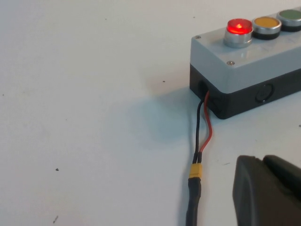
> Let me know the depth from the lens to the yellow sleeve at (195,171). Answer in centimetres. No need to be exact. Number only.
25
